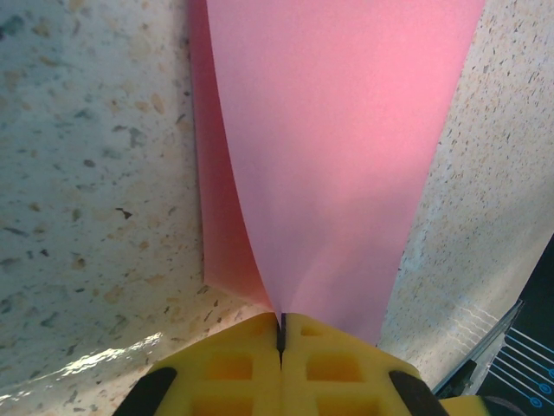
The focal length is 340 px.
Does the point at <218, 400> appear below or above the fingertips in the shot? Below
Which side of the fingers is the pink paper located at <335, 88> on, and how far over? Right 1.4 cm
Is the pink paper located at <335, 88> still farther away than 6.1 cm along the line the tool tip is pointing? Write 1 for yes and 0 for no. 0
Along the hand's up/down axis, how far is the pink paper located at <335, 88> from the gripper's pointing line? Up 6.0 cm
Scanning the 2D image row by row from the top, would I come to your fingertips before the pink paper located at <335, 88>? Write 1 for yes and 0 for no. 0
